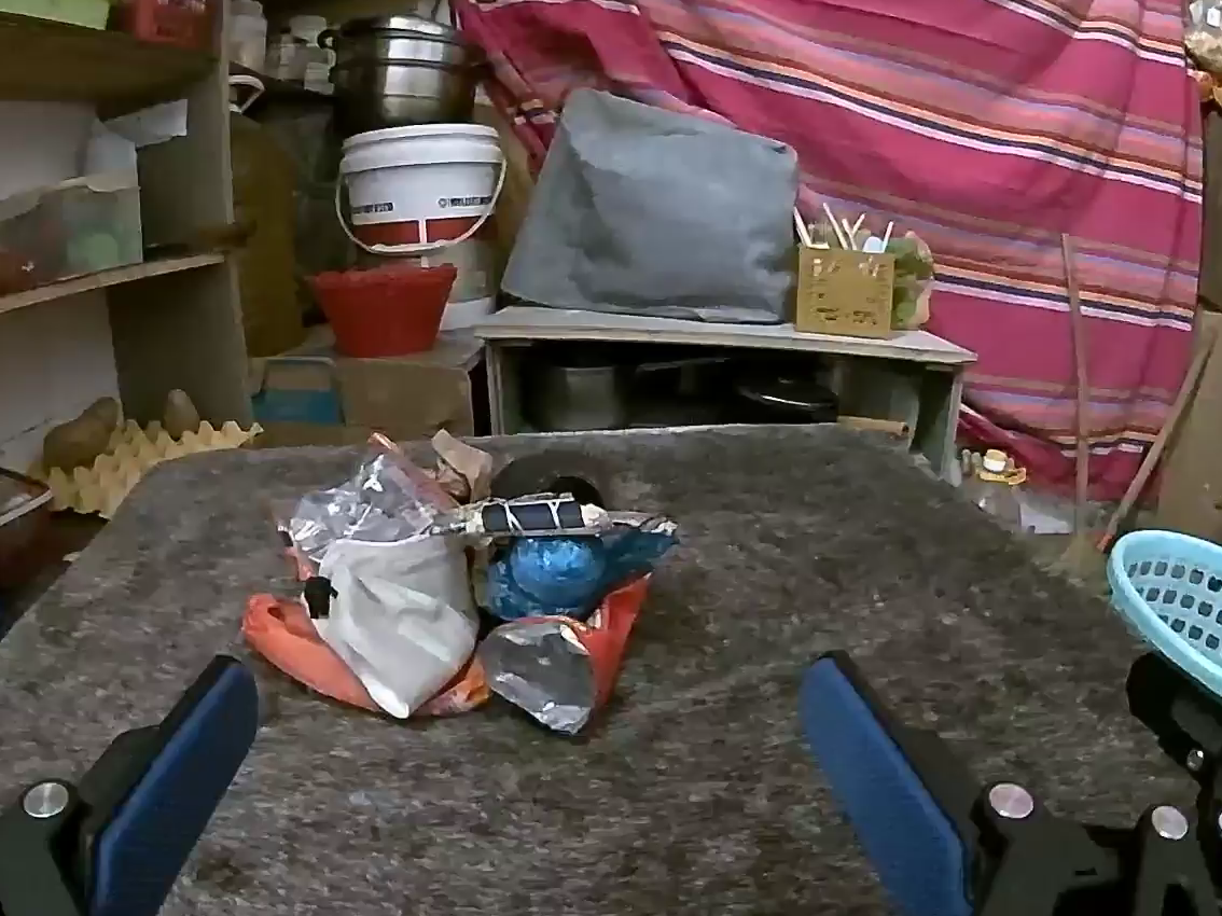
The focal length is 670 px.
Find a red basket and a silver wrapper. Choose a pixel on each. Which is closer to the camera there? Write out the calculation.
Red basket: pixel (385, 311), depth ≈ 93.9 cm
Silver wrapper: pixel (535, 662), depth ≈ 27.4 cm
Depths: 27.4 < 93.9
Answer: silver wrapper
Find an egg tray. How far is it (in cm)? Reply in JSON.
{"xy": [97, 486], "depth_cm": 72.6}
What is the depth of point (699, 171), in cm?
92.2
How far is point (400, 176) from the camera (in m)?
1.049
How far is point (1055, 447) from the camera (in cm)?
121.5
